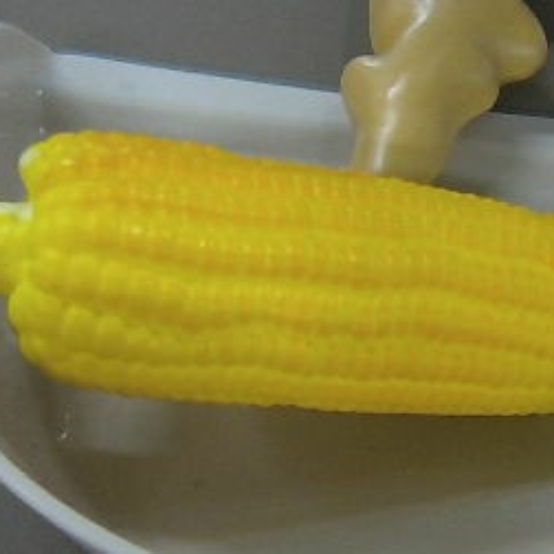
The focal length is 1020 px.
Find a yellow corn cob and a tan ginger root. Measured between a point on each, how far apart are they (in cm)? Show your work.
Yellow corn cob: at (181, 271), depth ~ 18.0 cm
Tan ginger root: at (456, 36), depth ~ 26.5 cm
Gap in the image plane ~ 8.4 cm
Depth gap = 26.5 - 18.0 = 8.5 cm
Straight-line distance = sqrt(gap in the image plane**2 + depth gap**2) = sqrt(8.4**2 + 8.5**2) = 12.0 cm
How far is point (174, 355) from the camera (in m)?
0.184
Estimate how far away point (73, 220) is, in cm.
17.6
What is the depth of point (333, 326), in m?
0.189
